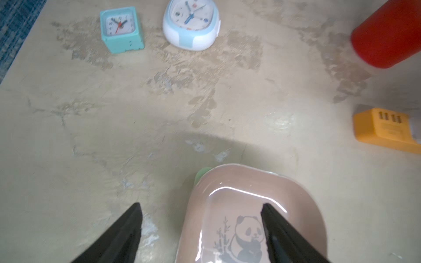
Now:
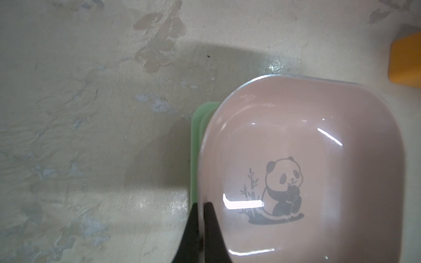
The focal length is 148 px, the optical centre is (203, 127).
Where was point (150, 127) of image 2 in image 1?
[192, 160]
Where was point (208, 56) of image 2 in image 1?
[229, 120]
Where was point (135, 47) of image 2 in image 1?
[188, 113]
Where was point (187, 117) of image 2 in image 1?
[215, 156]
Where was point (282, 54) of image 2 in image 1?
[276, 120]
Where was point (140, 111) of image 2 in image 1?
[187, 150]
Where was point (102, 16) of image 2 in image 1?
[172, 97]
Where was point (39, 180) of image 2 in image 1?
[123, 189]
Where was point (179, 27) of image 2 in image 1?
[213, 103]
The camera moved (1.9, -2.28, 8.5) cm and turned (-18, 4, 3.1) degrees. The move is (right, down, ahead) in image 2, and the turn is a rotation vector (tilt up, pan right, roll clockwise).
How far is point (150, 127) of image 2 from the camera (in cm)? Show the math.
In image 1: (192, 160)
Lens distortion: small
Corrected for the turn = (192, 160) rotated by (18, -4, -3.1) degrees = (182, 114)
Shift in x = 182 − 150 = 32 px
Pixels from centre = 182 − 203 = -21 px
Depth = (focal length × move right − pixels from centre × move ahead) ÷ shift = (148 × 1.9 − (-21) × 8.5) ÷ 32 = (281.2 − (-178.5)) ÷ 32 = 459.7 ÷ 32 = 14.4 cm
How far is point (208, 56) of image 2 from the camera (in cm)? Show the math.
In image 1: (229, 120)
Lens distortion: small, but non-square pixels can throw off triangulation
Depth ≈ 15.0 cm
